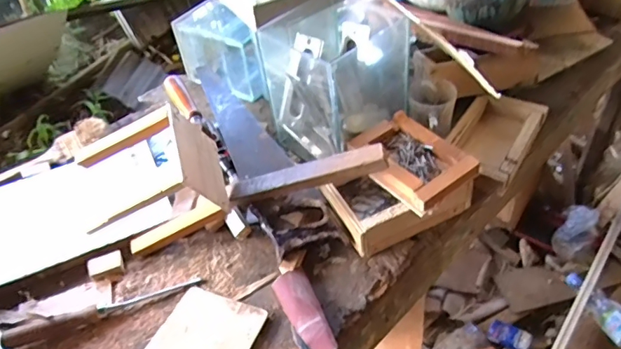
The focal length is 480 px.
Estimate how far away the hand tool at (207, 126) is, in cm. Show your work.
Opposite edges: (165, 77), (238, 178)
Physical size across the view ≈ 19.7 cm
Size in pixels = sqrt((238 - 165)^2 + (178 - 77)^2) = 125 px
Depth = focal length * physical size / size in pixels = 480 * 19.7 / 125 = 75.6 cm
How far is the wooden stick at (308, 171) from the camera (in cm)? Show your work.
Opposite edges: (229, 198), (386, 156)
Physical size across the view ≈ 20.8 cm
Size in pixels = sqrt((386 - 229)^2 + (198 - 156)^2) = 163 px
Depth = focal length * physical size / size in pixels = 480 * 20.8 / 163 = 61.3 cm
